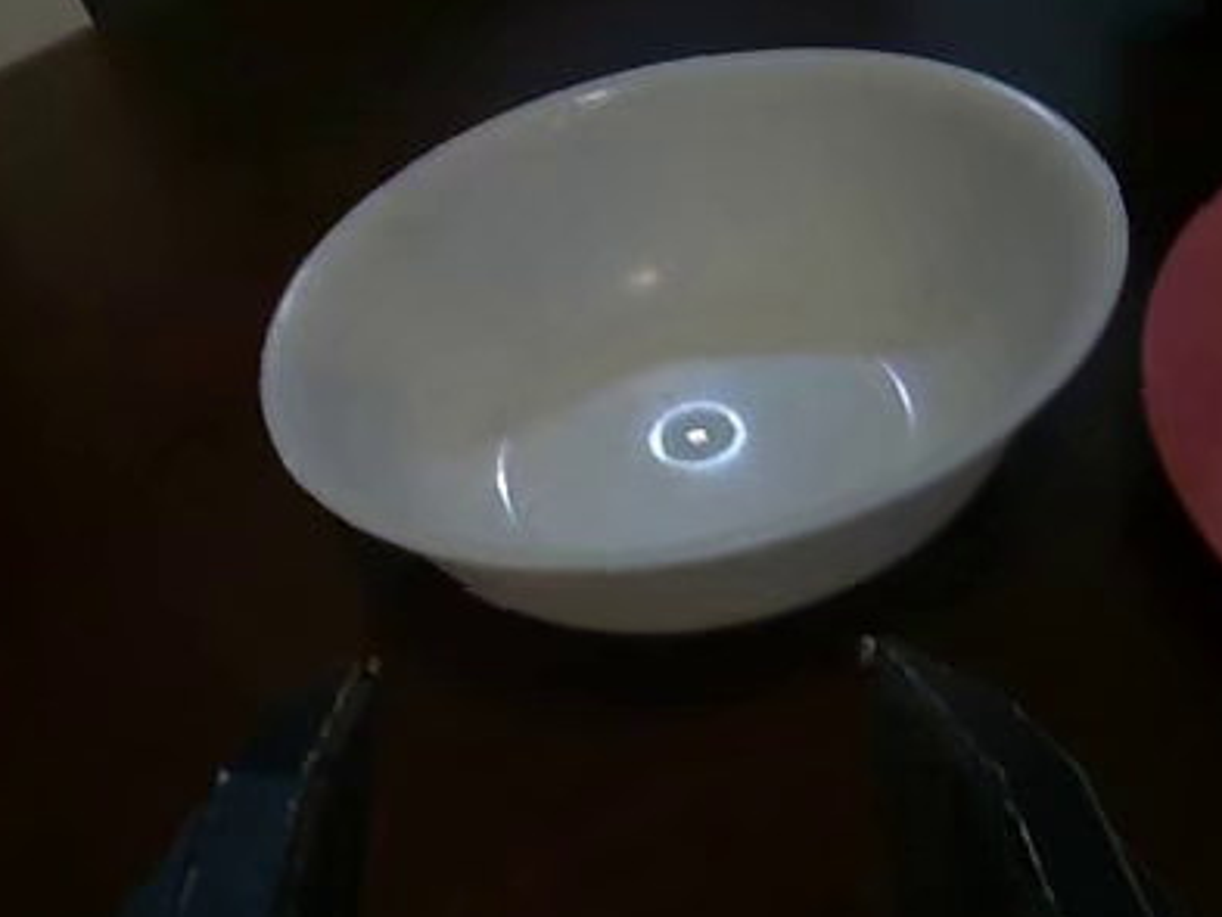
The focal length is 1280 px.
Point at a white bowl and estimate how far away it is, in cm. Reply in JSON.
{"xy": [698, 334], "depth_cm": 27.9}
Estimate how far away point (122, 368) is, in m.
0.352
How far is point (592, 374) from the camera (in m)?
0.279
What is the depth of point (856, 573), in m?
0.210
